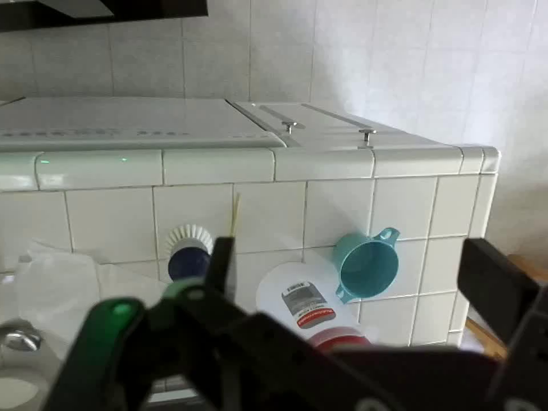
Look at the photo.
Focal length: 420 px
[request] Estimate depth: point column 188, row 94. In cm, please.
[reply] 146.0 cm
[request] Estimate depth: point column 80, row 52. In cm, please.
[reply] 133.9 cm
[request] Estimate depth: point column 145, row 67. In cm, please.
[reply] 140.0 cm
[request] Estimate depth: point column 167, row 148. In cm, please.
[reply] 58.0 cm
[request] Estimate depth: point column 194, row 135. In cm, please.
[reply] 67.0 cm
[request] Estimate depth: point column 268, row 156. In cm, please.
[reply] 59.8 cm
